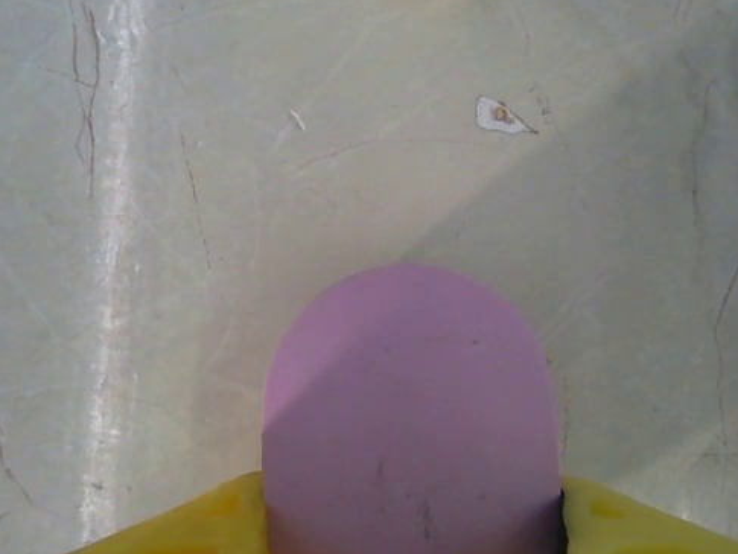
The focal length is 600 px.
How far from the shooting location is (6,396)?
10.5cm

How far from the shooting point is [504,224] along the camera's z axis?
0.104 meters

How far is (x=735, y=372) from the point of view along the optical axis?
104 mm

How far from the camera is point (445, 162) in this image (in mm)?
104

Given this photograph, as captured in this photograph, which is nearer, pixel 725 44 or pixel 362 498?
pixel 362 498

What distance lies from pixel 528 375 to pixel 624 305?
36 mm

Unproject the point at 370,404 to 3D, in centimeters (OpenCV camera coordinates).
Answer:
(0.0, 1.6, 7.7)

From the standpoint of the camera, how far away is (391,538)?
0.248ft

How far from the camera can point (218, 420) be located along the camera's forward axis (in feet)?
0.343

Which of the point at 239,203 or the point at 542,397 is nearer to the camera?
the point at 542,397

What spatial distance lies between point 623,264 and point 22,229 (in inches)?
4.11

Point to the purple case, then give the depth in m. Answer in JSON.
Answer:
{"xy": [411, 410], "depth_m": 0.077}

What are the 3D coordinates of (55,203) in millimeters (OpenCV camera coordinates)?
(-53, -12, 104)

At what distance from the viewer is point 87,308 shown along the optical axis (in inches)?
4.12

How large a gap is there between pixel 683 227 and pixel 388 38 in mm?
62

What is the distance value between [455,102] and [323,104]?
0.023 meters

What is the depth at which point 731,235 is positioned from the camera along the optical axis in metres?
0.104
